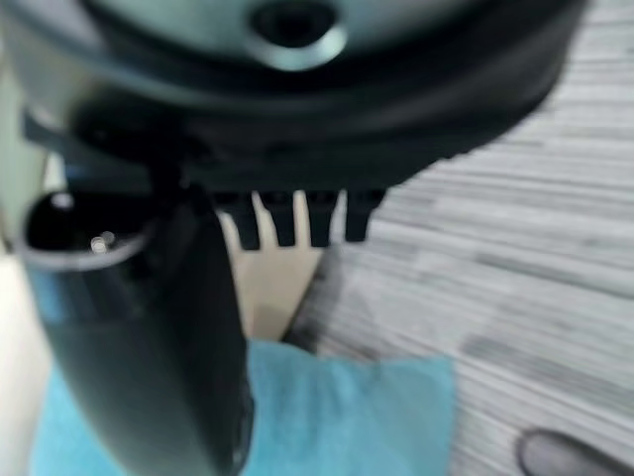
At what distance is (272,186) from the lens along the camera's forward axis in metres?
0.08

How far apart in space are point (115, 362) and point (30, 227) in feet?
0.11

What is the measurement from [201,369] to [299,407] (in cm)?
21.9

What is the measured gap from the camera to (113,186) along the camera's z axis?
64 millimetres

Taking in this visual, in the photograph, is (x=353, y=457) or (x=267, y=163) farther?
(x=353, y=457)

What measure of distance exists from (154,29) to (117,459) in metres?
0.10

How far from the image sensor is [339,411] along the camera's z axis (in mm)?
282

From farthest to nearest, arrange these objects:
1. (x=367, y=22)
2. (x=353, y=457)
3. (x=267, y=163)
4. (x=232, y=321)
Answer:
(x=353, y=457) > (x=232, y=321) > (x=267, y=163) > (x=367, y=22)

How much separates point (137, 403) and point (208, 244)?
40mm

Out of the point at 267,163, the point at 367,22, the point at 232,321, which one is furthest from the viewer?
the point at 232,321

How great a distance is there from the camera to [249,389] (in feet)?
0.34

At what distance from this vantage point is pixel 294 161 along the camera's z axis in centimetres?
6.6

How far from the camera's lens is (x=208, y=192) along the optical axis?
3.10 inches

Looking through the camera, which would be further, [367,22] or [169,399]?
[169,399]

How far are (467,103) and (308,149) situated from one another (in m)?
0.03

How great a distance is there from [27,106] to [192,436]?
84 millimetres

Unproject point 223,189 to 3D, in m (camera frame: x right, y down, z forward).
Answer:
(-0.024, -0.015, 0.078)

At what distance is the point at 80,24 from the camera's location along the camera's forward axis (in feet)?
0.13

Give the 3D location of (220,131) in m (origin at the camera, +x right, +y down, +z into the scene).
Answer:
(-0.018, -0.022, 0.056)

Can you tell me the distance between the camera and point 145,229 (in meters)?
0.06

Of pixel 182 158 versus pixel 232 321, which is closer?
pixel 182 158

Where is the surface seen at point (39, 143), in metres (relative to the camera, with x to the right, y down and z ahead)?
(-0.055, -0.020, 0.058)

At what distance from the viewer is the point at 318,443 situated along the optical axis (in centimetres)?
25.6
